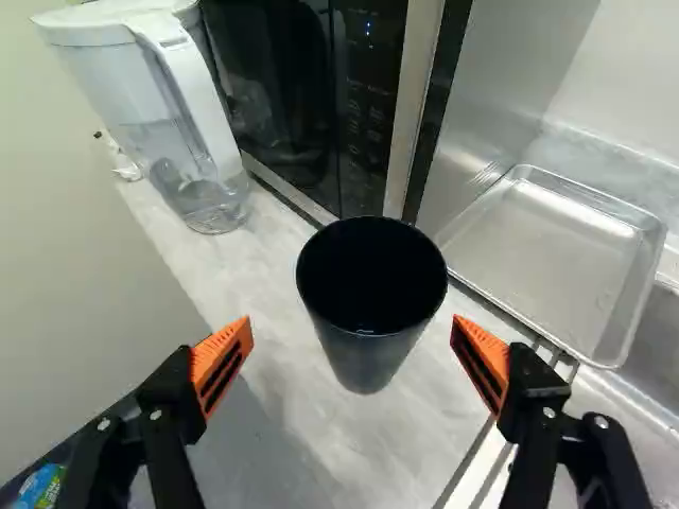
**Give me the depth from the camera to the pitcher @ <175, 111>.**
Estimated at 9.6in.

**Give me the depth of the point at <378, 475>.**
Estimated at 8.7in.

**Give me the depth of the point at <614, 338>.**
Estimated at 10.5in.

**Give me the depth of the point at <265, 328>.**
Estimated at 12.2in.

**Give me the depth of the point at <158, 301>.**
Estimated at 34.6in.

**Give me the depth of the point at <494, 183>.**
Estimated at 16.9in.

